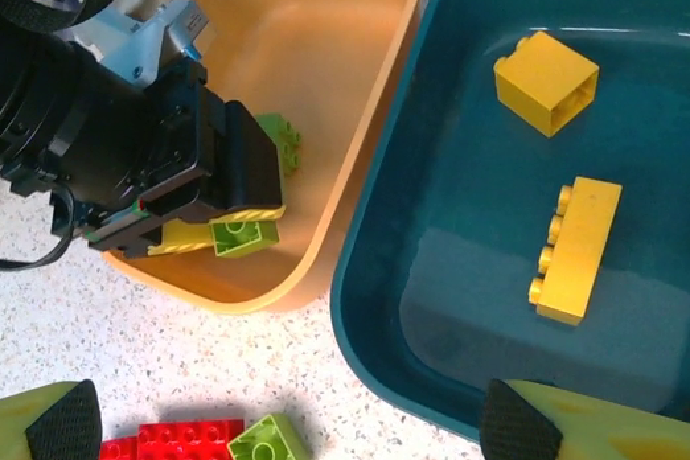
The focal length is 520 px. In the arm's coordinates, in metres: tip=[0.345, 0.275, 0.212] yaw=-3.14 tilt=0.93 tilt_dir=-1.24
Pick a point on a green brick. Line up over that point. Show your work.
Green brick: pixel (270, 454)
Spot straight below the gripper: (424, 422)
Gap right in the picture ≈ -0.094 m
Gap up in the picture ≈ -0.014 m
Picture right, in the arm's axes = (cos(yaw), sin(yaw)) = (cos(-3.14), sin(-3.14)) = (-1.000, -0.002)
Picture up, in the arm's axes = (-sin(yaw), cos(yaw)) = (0.002, -1.000)
Move = gap right * picture right + gap up * picture up = -0.094 * (-1.000, -0.002) + (-0.014) * (0.002, -1.000) = (0.094, 0.014) m
Target = tip + move = (0.345, 0.275) + (0.094, 0.014) = (0.439, 0.289) m
Distance to move = sqrt(0.094^2 + 0.014^2) = 0.095 m
Lined up already (within 0.02 m)? 0.095 >= 0.02, so no
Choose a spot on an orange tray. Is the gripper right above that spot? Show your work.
Orange tray: pixel (311, 5)
Spot straight below the gripper: (424, 422)
Gap right in the picture ≈ -0.060 m
Gap up in the picture ≈ 0.288 m
Picture right, in the arm's axes = (cos(yaw), sin(yaw)) = (cos(-3.14), sin(-3.14)) = (-1.000, -0.002)
Picture up, in the arm's axes = (-sin(yaw), cos(yaw)) = (0.002, -1.000)
Move = gap right * picture right + gap up * picture up = -0.060 * (-1.000, -0.002) + 0.288 * (0.002, -1.000) = (0.061, -0.288) m
Target = tip + move = (0.345, 0.275) + (0.061, -0.288) = (0.406, -0.013) m
Distance to move = sqrt(0.061^2 + (-0.288)^2) = 0.294 m
Lined up (within 0.02 m)? 0.294 >= 0.02, so no
